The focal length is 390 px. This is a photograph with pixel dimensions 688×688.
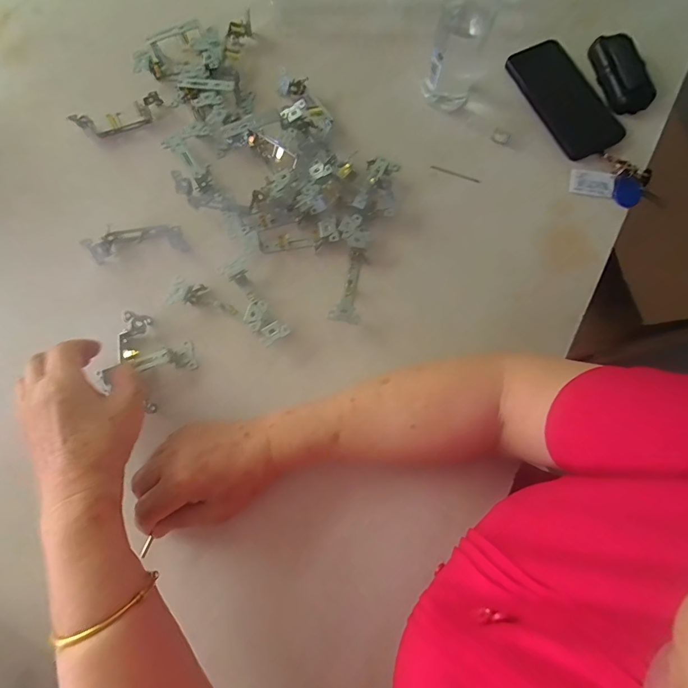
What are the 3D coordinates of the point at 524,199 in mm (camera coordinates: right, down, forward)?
(212, -169, 456)

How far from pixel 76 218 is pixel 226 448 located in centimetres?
34.0

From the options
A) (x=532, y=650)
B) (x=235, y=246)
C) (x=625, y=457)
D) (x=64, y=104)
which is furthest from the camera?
(x=64, y=104)

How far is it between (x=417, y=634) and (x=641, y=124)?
590mm

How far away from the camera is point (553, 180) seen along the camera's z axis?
0.464 metres

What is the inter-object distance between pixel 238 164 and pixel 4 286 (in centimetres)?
29.7

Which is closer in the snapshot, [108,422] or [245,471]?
[108,422]

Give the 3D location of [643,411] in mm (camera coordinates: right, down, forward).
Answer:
(188, 42, 245)

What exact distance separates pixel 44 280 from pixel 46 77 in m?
0.285

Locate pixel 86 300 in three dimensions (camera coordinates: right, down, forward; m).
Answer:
(-0.285, -0.048, 0.431)

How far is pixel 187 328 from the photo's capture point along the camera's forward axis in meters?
0.430

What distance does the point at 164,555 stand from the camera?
0.367m

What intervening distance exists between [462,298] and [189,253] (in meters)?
0.314

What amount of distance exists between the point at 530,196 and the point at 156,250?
43.9 cm

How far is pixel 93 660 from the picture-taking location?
0.806 feet

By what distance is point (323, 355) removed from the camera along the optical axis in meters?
0.411

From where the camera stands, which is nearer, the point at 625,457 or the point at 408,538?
the point at 625,457

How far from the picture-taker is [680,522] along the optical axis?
0.196m

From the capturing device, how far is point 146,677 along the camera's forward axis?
25.1cm

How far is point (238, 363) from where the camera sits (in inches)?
16.40

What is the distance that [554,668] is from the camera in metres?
0.199

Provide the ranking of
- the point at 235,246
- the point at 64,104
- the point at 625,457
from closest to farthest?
the point at 625,457, the point at 235,246, the point at 64,104
